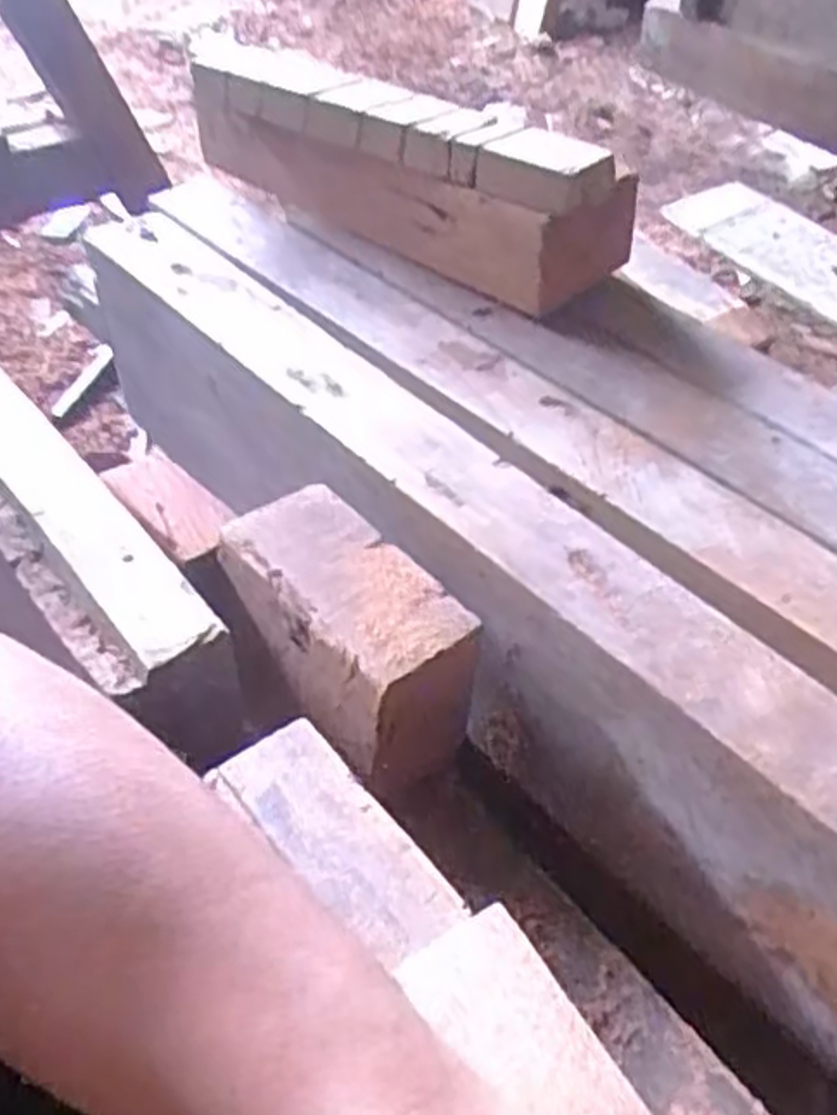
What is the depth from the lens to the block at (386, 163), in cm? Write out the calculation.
Edges: (195, 113), (632, 248)
Actual span across the line of sight ≈ 26.6 cm
Span in the image = √((632 - 195)² + (248 - 113)²) = 457 px
Focal length ≈ 1040 px
Distance from the camera = focal length · actual span / span in the image = 1040 · 26.6 / 457 = 60.5 cm
